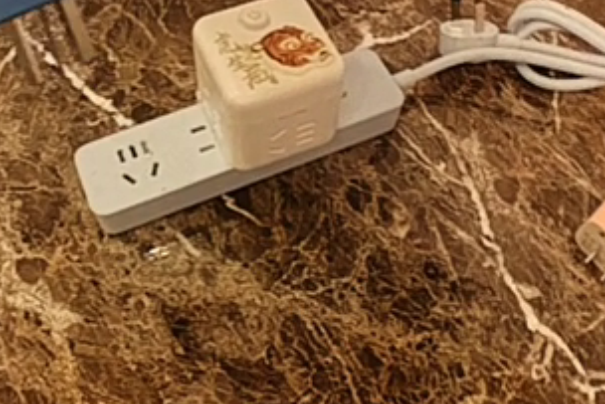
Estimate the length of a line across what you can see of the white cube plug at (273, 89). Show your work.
True size ≈ 7.4 cm
Endpoints: (245, 5), (295, 154)
Size in the image = √((295 − 245)² + (154 − 5)²) = 157 px
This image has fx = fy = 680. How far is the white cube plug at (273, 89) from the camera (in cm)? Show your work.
Depth = focal length × true size / size in the image = 680 × 7.4 / 157 = 32.1 cm
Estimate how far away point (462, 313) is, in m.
0.314
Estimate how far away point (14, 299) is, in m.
0.333
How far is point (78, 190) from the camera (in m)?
0.365
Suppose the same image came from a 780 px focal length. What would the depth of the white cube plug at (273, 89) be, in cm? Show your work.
Depth = focal length × true size / size in the image = 780 × 7.4 / 157 = 36.8 cm
